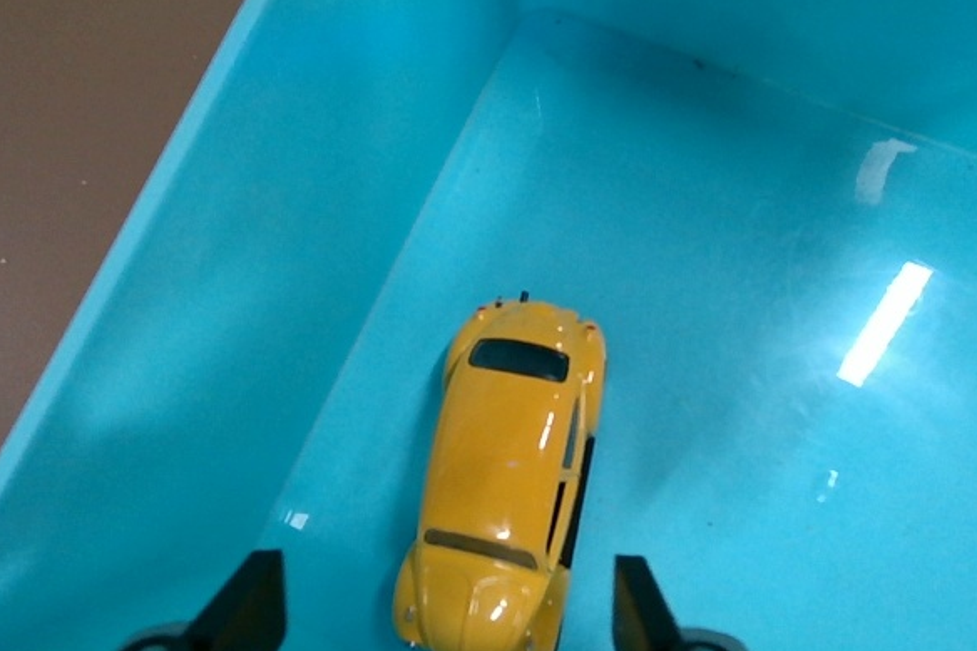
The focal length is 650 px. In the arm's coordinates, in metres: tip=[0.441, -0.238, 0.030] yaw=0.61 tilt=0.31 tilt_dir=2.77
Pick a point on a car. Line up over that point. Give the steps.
Car: at (504, 497)
Spot straight below the gripper: (455, 574)
Error right in the picture ≈ 0.014 m
Error up in the picture ≈ 0.020 m
Picture right, in the arm's axes = (cos(yaw), sin(yaw)) = (cos(0.61), sin(0.61)) = (0.820, 0.573)
Picture up, in the arm's axes = (-sin(yaw), cos(yaw)) = (-0.573, 0.820)
Move = error right × picture right + error up × picture up = 0.014 × (0.820, 0.573) + 0.020 × (-0.573, 0.820) = (0.000, 0.024) m
Target = tip + move = (0.441, -0.238) + (0.000, 0.024) = (0.441, -0.214) m
Length of the move = √(0.000² + 0.024²) = 0.024 m
Lined up before the move (within 0.02 m)? 0.024 ≥ 0.02, so no
